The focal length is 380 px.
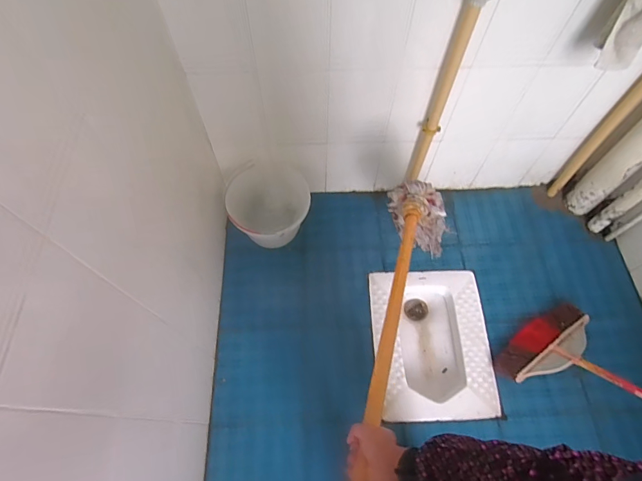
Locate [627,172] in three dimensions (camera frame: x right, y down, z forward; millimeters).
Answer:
(1065, -236, 1330)

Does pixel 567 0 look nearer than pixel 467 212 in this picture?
Yes

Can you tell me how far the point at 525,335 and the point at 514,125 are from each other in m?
0.727

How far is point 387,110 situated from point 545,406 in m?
1.086

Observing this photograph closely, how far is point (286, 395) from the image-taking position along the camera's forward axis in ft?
3.952

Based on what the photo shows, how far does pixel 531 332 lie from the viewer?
4.355 feet

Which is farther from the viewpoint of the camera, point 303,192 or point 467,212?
point 467,212

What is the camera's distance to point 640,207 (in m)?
1.381

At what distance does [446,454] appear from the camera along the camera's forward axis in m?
0.408

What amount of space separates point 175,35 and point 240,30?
0.526 feet

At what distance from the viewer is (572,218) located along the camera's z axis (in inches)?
62.73

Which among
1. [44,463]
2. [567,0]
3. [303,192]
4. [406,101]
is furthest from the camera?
[303,192]

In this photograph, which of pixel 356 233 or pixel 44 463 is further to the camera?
pixel 356 233

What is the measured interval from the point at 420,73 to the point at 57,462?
45.79 inches

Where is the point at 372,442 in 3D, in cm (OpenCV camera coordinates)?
(6.8, 26.8, 50.7)

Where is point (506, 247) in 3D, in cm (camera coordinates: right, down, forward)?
(72.9, 2.7, 150.3)

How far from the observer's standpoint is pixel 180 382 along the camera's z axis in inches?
39.11

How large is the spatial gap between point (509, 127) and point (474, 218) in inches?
14.69

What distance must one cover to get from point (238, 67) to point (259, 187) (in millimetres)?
423

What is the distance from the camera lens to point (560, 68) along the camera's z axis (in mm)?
1089

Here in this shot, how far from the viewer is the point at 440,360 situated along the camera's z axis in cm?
139.6

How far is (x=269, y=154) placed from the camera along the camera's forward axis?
1321 millimetres

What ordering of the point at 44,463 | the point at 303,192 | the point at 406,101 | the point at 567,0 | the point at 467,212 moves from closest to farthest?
the point at 44,463, the point at 567,0, the point at 406,101, the point at 303,192, the point at 467,212
